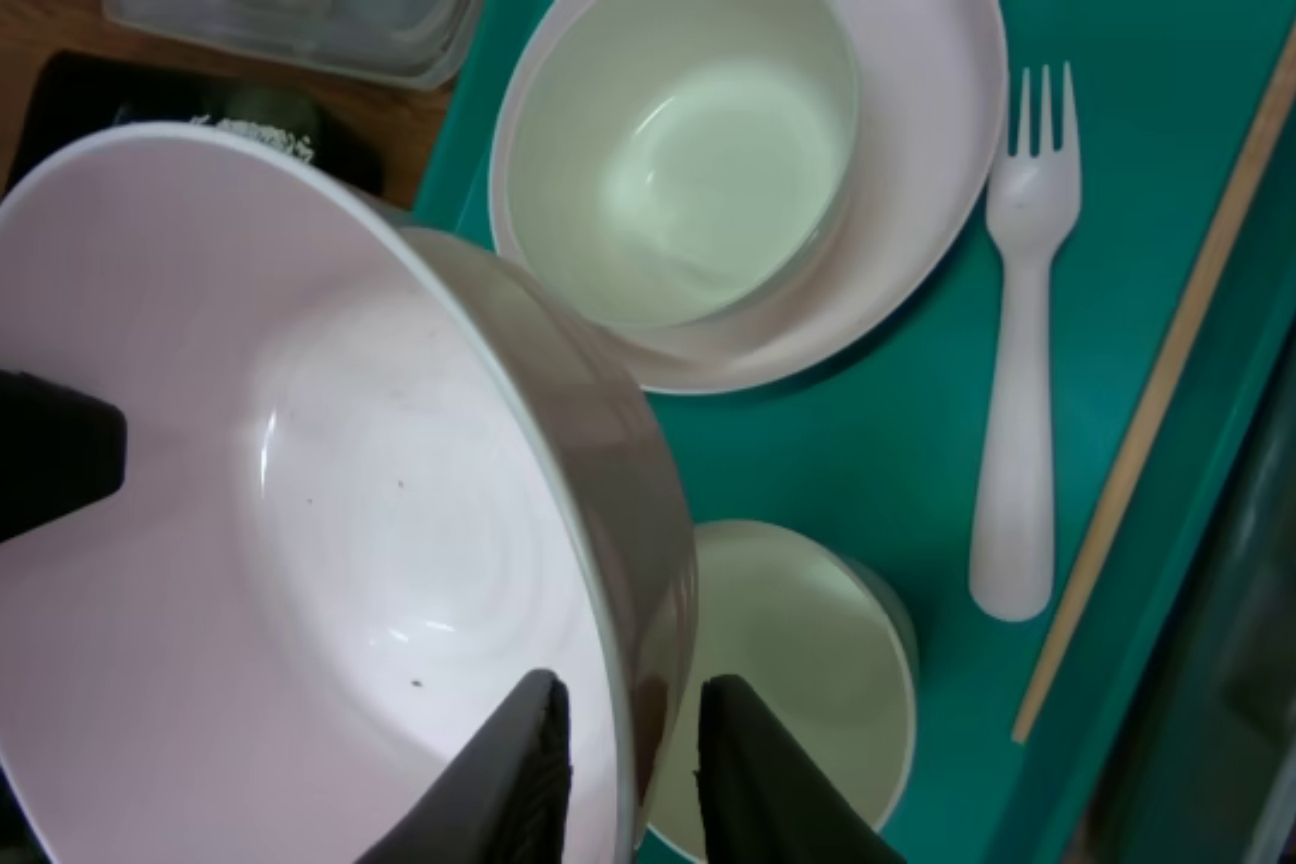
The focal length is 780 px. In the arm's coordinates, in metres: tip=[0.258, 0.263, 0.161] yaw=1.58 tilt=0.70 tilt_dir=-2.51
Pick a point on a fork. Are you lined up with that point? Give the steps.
Fork: at (1035, 181)
Spot straight below the gripper: (804, 632)
Offset right in the picture ~ 0.053 m
Offset up in the picture ~ 0.124 m
Picture right, in the arm's axes = (cos(yaw), sin(yaw)) = (cos(1.58), sin(1.58)) = (-0.009, 1.000)
Picture up, in the arm's axes = (-sin(yaw), cos(yaw)) = (-1.000, -0.009)
Move = offset right * picture right + offset up * picture up = 0.053 * (-0.009, 1.000) + 0.124 * (-1.000, -0.009) = (-0.124, 0.052) m
Target = tip + move = (0.258, 0.263) + (-0.124, 0.052) = (0.134, 0.315) m
Length of the move = sqrt((-0.124)**2 + 0.052**2) = 0.134 m
Lined up (within 0.02 m)? 0.134 >= 0.02, so no
